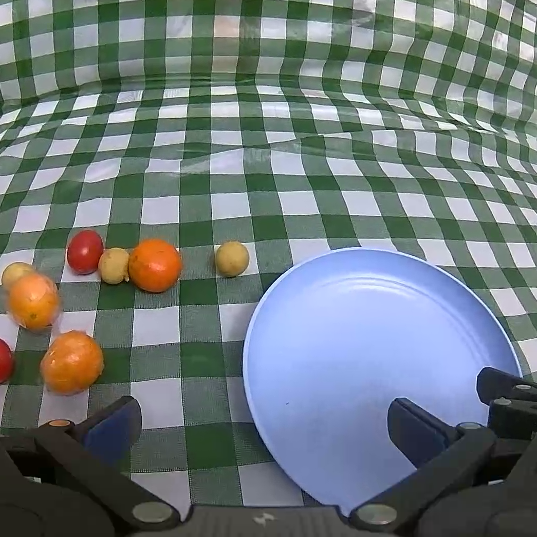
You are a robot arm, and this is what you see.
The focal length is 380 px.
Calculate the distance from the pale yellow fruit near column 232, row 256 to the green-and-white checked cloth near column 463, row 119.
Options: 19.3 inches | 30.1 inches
19.3 inches
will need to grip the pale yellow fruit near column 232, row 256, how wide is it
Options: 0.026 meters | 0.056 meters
0.026 meters
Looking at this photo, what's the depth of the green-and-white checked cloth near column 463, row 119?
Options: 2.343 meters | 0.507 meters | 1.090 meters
0.507 meters
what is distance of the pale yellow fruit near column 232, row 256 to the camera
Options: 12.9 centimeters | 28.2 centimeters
28.2 centimeters
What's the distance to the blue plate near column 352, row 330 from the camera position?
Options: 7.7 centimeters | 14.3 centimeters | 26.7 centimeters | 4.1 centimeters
26.7 centimeters
